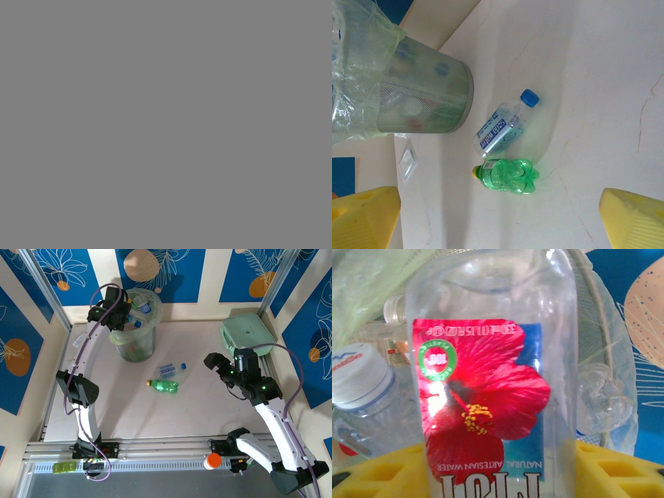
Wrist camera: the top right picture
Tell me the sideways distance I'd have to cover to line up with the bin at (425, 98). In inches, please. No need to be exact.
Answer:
left by 6 inches
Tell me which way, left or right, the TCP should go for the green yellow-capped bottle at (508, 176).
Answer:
right
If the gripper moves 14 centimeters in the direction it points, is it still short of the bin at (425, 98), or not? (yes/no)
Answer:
yes
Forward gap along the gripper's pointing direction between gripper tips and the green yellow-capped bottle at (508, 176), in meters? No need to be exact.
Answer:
0.20 meters
